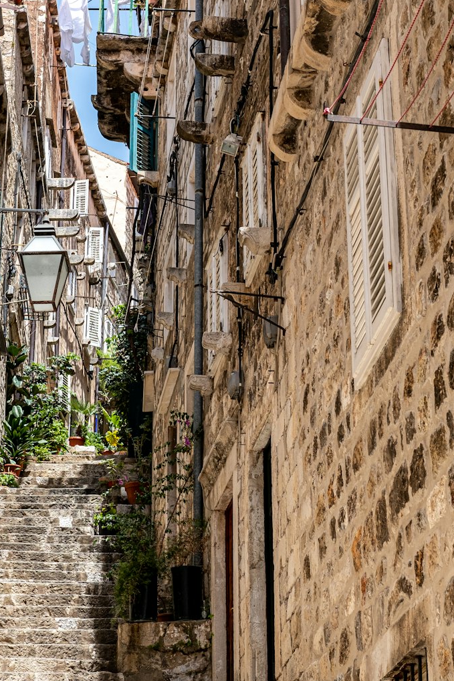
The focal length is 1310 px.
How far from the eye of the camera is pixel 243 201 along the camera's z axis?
11495mm

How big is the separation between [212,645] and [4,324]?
1002 centimetres

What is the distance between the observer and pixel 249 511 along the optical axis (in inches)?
409

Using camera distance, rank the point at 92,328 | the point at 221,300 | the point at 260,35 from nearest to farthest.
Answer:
1. the point at 260,35
2. the point at 221,300
3. the point at 92,328

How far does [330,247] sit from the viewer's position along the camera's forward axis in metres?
7.74

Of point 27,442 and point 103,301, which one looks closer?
point 27,442

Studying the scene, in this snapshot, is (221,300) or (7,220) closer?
(221,300)

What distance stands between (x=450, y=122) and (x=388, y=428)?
1.55 m

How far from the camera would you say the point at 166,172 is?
19167mm

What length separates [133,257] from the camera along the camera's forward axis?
24106mm

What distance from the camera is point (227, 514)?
12.2m

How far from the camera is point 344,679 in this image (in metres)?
6.87

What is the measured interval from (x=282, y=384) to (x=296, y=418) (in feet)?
2.12

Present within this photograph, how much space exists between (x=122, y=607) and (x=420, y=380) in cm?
776

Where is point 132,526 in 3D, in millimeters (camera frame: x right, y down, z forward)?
(-1024, 2020, 14264)

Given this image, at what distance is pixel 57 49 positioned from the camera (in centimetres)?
3102

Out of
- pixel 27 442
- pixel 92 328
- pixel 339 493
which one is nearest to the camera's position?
pixel 339 493

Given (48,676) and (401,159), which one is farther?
(48,676)

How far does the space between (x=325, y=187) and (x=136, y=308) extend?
50.0ft

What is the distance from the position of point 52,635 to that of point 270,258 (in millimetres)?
4674

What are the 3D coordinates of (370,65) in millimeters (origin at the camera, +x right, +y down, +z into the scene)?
(752, -1444, 6820)

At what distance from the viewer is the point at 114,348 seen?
2423 cm

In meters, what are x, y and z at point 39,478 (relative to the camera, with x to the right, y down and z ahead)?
(-2.85, 2.10, 19.99)
